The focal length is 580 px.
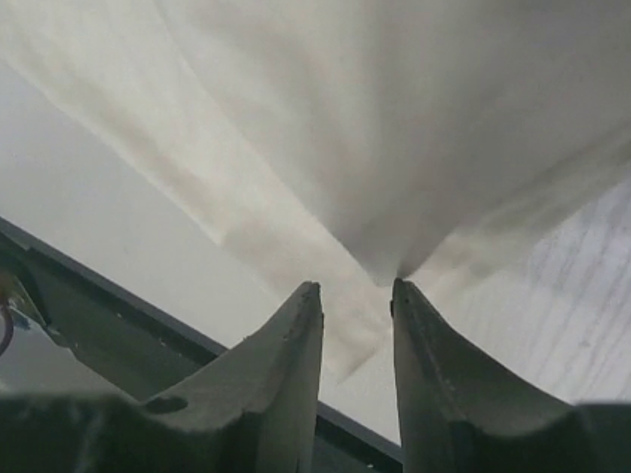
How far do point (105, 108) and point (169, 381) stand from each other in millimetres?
234

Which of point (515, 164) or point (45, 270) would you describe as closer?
point (515, 164)

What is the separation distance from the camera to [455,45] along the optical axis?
0.429 ft

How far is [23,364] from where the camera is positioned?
0.726 m

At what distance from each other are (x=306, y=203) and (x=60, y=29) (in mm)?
116

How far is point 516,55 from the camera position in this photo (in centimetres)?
12.4

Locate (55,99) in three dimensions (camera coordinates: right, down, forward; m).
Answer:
(-0.109, -0.058, 0.253)

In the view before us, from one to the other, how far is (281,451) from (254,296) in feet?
0.604

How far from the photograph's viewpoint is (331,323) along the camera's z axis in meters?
0.230

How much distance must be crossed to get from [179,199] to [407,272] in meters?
0.105

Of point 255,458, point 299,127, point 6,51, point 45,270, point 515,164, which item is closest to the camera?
point 255,458

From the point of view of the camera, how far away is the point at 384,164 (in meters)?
0.168

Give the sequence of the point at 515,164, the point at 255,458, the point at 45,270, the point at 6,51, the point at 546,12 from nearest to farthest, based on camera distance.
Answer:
the point at 255,458 < the point at 546,12 < the point at 515,164 < the point at 6,51 < the point at 45,270

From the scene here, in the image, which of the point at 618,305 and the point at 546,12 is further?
the point at 618,305

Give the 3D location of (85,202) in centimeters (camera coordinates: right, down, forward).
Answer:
(-11.7, -1.8, 30.6)

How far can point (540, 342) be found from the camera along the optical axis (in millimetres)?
174

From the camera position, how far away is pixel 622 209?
0.424 ft

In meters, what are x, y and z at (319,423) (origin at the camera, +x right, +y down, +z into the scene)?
(0.003, 0.101, 0.318)

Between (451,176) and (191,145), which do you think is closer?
(451,176)

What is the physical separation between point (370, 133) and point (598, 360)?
0.094 meters

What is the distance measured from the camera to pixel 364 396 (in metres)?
0.265

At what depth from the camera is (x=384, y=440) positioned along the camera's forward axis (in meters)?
0.286

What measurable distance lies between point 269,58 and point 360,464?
8.99 inches
